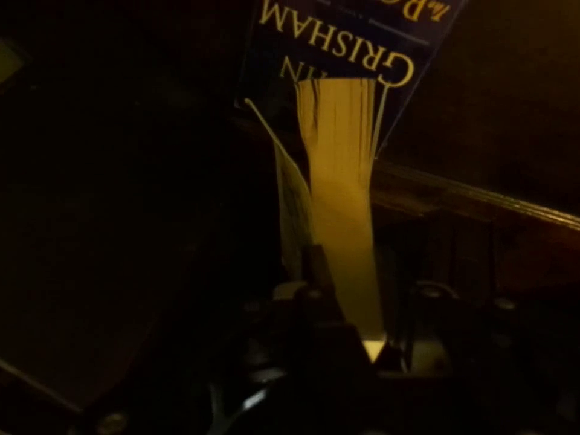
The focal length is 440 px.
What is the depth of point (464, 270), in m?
0.299
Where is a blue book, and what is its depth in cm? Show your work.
Pixel: (318, 38)
Opposite edges: (249, 41), (423, 74)
Apparent span = √((423 - 249)² + (74 - 41)²) = 177 px
Physical span ≈ 10.5 cm
Depth = focal length · physical span / apparent span = 440 · 10.5 / 177 = 26.1 cm
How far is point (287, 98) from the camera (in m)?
0.290
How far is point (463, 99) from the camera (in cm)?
28.8
